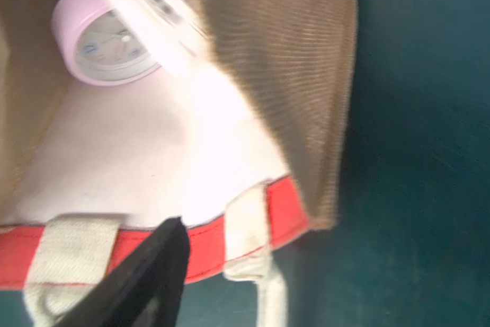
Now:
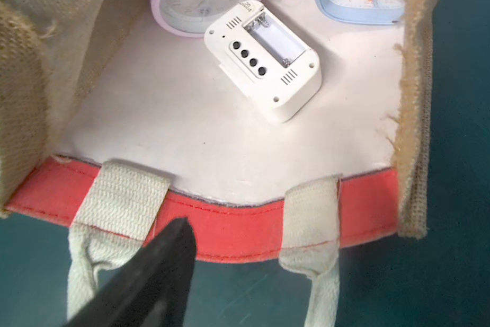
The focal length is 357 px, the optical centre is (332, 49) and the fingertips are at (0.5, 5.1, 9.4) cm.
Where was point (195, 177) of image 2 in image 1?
[146, 210]
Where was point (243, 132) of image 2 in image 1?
[189, 155]
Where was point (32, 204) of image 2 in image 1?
out of view
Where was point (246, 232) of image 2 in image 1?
[198, 251]
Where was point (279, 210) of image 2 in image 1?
[222, 225]
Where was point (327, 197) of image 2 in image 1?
[257, 205]
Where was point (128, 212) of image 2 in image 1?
[80, 261]
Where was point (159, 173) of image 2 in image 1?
[108, 216]
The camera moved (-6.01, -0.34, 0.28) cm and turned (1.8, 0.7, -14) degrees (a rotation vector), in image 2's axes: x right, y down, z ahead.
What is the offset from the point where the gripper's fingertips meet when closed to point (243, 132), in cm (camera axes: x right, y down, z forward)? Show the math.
In image 1: (189, 155)
Lens distortion: small
Corrected for the turn = (189, 155) rotated by (-1.8, -0.7, 14) degrees = (160, 129)
Parallax in x = 160 − 243 = -83 px
Pixels from centre = 160 − 332 = -172 px
Depth = (focal length × move right − pixels from centre × move ahead) / parallax = (357 × (-6.01) − (-172) × 0.28) / (-83) = (-2145.57 − (-48.16)) / (-83) = -2097.41 / (-83) = 25.3 cm
Right of the camera ≈ -6.3 cm
Down from the camera ≈ 5.5 cm
From the fingertips = (right, down, depth) − fingertips = (-6.3, 5.5, 25.3) − (0.5, 5.1, 9.4) = (-6.8, 0.4, 15.9) cm
Between the fingers? no
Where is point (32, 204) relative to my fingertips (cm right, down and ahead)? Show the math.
In image 1: out of view, so can't triangulate
Estimated depth ≈ 19.5 cm
Right of the camera ≈ -16.5 cm
Down from the camera ≈ 7.9 cm
From the fingertips = (right, down, depth) − fingertips = (-16.5, 7.9, 19.5) − (0.5, 5.1, 9.4) = (-17.0, 2.8, 10.1) cm
Between the fingers? no
